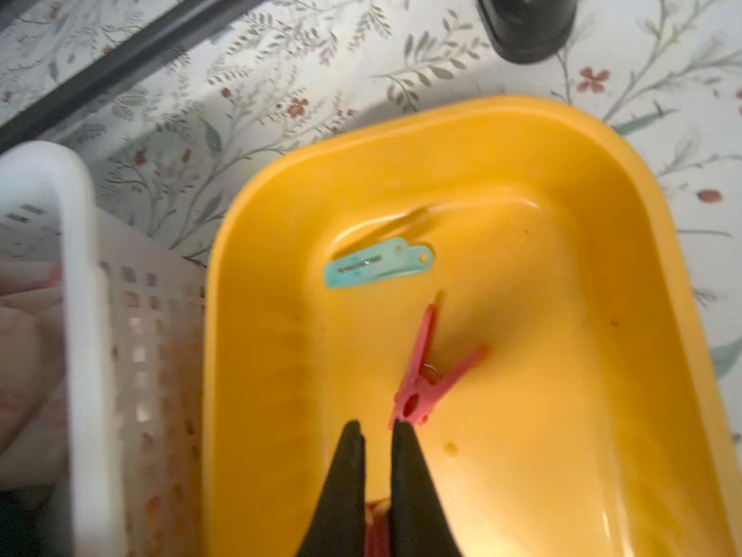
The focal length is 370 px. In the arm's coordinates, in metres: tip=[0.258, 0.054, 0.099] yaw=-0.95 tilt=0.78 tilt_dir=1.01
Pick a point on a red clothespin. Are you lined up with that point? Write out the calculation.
Red clothespin: at (424, 377)
Where the gripper would land if lowered vertically: (448, 394)
Offset right in the picture ≈ -0.012 m
Offset up in the picture ≈ 0.006 m
Picture right, in the arm's axes = (cos(yaw), sin(yaw)) = (cos(-0.95), sin(-0.95)) = (0.582, -0.813)
Picture up, in the arm's axes = (-sin(yaw), cos(yaw)) = (0.813, 0.582)
Move = offset right * picture right + offset up * picture up = -0.012 * (0.582, -0.813) + 0.006 * (0.813, 0.582) = (-0.002, 0.013) m
Target = tip + move = (0.258, 0.054) + (-0.002, 0.013) = (0.256, 0.067) m
Length of the move = sqrt((-0.002)^2 + 0.013^2) = 0.013 m
Lined up (within 0.02 m)? 0.013 < 0.02, so yes
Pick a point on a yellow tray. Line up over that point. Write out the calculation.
Yellow tray: at (599, 227)
Where the gripper would land if lowered vertically: (448, 394)
Offset right in the picture ≈ 0.065 m
Offset up in the picture ≈ 0.063 m
Picture right, in the arm's axes = (cos(yaw), sin(yaw)) = (cos(-0.95), sin(-0.95)) = (0.582, -0.813)
Picture up, in the arm's axes = (-sin(yaw), cos(yaw)) = (0.813, 0.582)
Move = offset right * picture right + offset up * picture up = 0.065 * (0.582, -0.813) + 0.063 * (0.813, 0.582) = (0.089, -0.016) m
Target = tip + move = (0.258, 0.054) + (0.089, -0.016) = (0.347, 0.038) m
Length of the move = sqrt(0.089^2 + (-0.016)^2) = 0.090 m
Lined up already (within 0.02 m)? 0.090 >= 0.02, so no
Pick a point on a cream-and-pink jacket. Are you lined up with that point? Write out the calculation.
Cream-and-pink jacket: at (3, 320)
Where the gripper would land if lowered vertically: (448, 394)
Offset right in the picture ≈ -0.167 m
Offset up in the picture ≈ 0.027 m
Picture right, in the arm's axes = (cos(yaw), sin(yaw)) = (cos(-0.95), sin(-0.95)) = (0.582, -0.813)
Picture up, in the arm's axes = (-sin(yaw), cos(yaw)) = (0.813, 0.582)
Move = offset right * picture right + offset up * picture up = -0.167 * (0.582, -0.813) + 0.027 * (0.813, 0.582) = (-0.075, 0.151) m
Target = tip + move = (0.258, 0.054) + (-0.075, 0.151) = (0.183, 0.205) m
Length of the move = sqrt((-0.075)^2 + 0.151^2) = 0.169 m
Lined up (within 0.02 m)? 0.169 >= 0.02, so no
